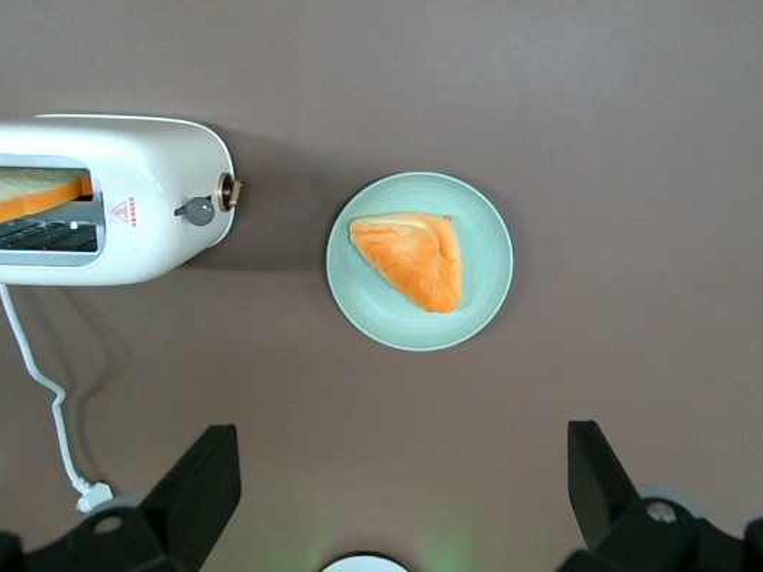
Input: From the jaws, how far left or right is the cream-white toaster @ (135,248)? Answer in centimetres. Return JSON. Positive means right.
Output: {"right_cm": -23.7}
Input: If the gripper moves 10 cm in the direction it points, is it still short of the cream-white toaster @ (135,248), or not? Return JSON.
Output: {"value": true}
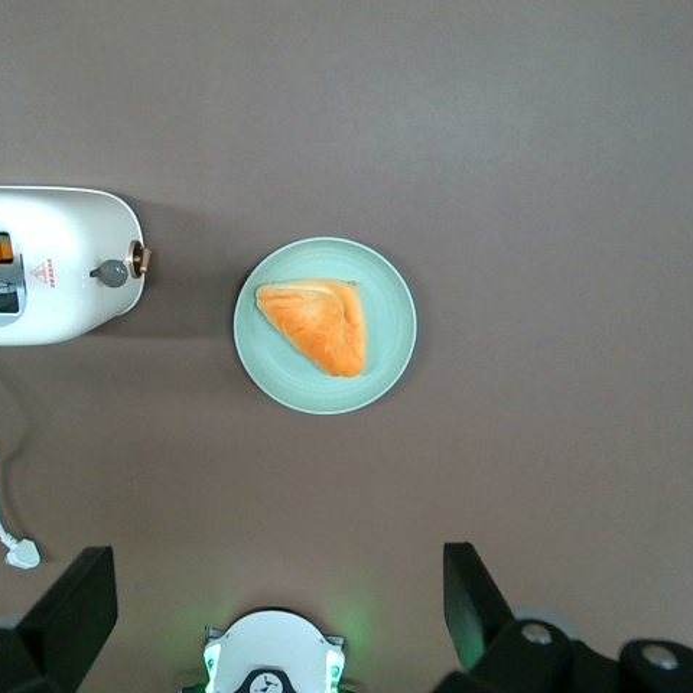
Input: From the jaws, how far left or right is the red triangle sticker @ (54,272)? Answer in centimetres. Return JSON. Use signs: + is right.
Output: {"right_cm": -20.9}
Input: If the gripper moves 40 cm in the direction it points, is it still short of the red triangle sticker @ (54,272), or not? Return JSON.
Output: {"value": false}
